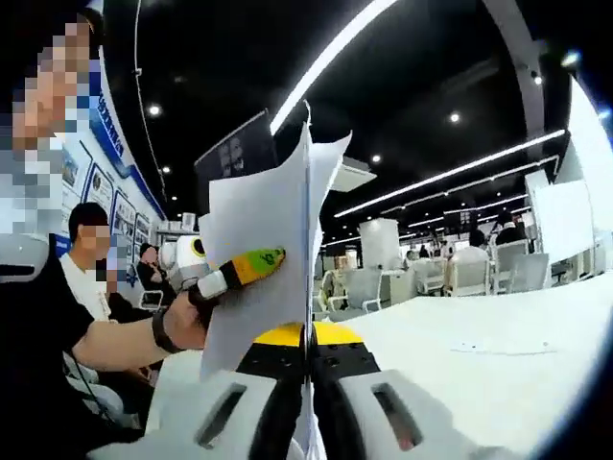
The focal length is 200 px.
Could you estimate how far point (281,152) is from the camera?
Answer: around 127.0 inches
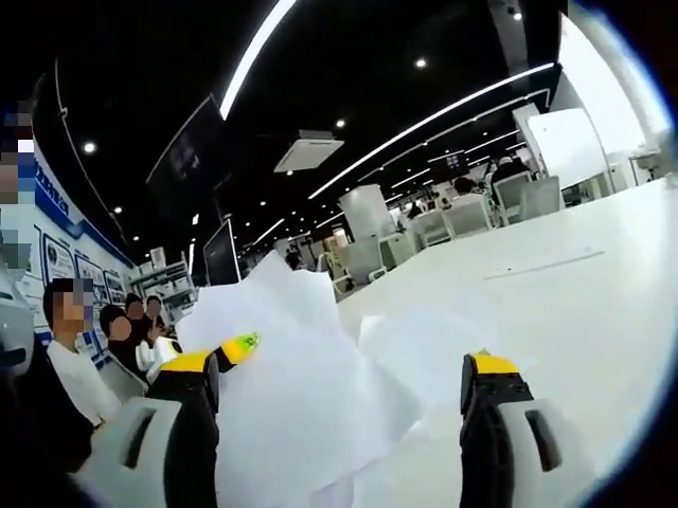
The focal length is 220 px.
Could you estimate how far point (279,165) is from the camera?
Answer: around 129.0 inches
